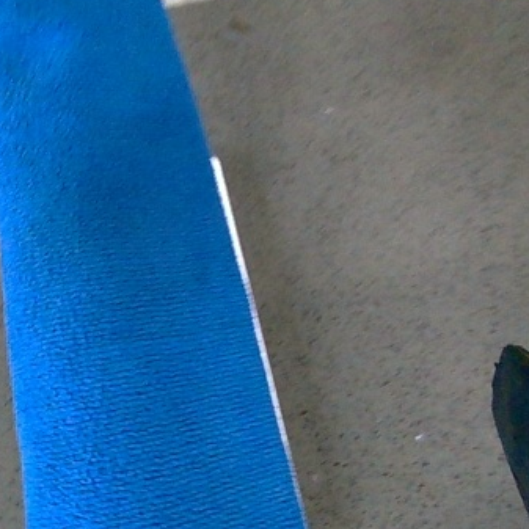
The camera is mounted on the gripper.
To point right at the blue towel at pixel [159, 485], the image-frame shift for the gripper is down.
Looking down the gripper's axis, the fingertips are behind the blue towel by 0.06 metres.
